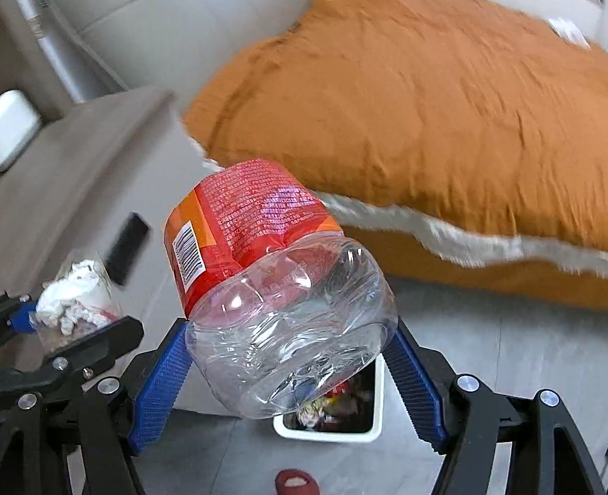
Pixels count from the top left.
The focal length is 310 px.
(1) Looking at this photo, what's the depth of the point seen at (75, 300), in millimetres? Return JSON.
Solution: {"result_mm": 122}
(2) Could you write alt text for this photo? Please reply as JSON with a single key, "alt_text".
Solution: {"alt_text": "A robotic gripper holds a clear plastic container with a red label above a grey floor, near an orange-covered surface."}
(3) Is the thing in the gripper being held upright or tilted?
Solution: It is being held at a tilt.
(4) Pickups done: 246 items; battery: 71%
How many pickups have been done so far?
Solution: 246 items
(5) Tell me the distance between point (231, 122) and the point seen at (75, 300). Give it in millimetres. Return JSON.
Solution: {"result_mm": 610}
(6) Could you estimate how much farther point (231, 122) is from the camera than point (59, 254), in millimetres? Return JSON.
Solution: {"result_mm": 454}
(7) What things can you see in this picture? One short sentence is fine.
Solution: I can see a clear container with a red label, black and blue grippers, an orange fabric cover, a white bin and a grey floor.
